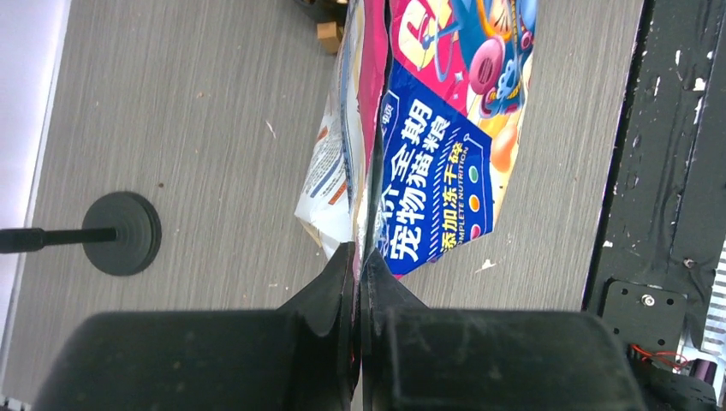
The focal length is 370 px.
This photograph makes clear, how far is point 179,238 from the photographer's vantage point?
468 mm

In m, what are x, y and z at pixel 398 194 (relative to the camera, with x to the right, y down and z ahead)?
(0.018, -0.006, 0.188)

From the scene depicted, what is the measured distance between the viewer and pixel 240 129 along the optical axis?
45.6 centimetres

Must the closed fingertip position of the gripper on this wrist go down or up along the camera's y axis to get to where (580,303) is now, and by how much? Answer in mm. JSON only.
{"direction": "down", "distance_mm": 82}

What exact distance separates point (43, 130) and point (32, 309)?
0.250 metres

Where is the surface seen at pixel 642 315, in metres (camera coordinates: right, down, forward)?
(0.274, 0.107, 0.359)

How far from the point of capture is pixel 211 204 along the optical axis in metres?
0.461

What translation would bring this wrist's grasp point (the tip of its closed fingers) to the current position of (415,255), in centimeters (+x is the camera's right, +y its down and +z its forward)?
(3.1, 0.8, 4.9)

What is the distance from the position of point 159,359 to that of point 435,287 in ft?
1.295

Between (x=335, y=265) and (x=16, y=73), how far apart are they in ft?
2.000

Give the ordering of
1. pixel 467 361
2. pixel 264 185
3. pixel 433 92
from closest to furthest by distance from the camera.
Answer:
pixel 467 361
pixel 433 92
pixel 264 185

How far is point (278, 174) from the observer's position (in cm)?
44.5

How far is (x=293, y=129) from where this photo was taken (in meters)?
0.442

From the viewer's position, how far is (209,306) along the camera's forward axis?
0.459 m

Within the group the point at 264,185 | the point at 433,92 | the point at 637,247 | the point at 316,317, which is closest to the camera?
the point at 316,317

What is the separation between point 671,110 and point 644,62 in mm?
55

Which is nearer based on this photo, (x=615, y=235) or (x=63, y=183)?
(x=615, y=235)

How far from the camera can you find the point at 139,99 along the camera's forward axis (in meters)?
0.484

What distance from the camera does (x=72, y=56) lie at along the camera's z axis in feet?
1.662

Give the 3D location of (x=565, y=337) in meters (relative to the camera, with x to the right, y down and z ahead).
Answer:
(0.018, 0.012, 0.033)

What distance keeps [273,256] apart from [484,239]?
0.800ft

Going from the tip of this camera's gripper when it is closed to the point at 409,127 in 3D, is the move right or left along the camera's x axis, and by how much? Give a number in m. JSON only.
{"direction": "right", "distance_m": 0.026}

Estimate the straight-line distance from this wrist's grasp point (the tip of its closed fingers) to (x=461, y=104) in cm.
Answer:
10.7

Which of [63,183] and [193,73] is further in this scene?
[63,183]

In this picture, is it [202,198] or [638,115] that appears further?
[202,198]

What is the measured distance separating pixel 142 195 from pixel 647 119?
591 mm

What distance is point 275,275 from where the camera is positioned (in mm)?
443
